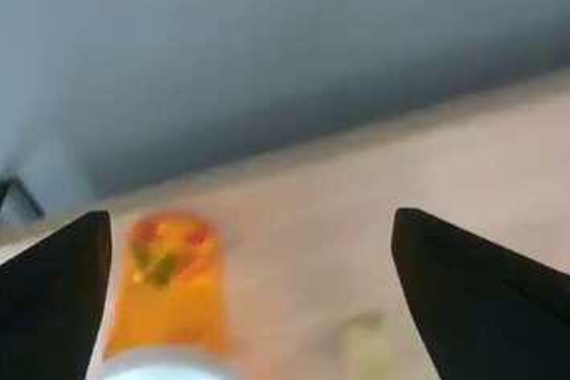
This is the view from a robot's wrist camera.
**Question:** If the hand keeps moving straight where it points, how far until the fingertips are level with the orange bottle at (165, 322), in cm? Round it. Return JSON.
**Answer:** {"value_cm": 5}

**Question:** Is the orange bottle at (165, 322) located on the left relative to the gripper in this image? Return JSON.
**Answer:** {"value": true}

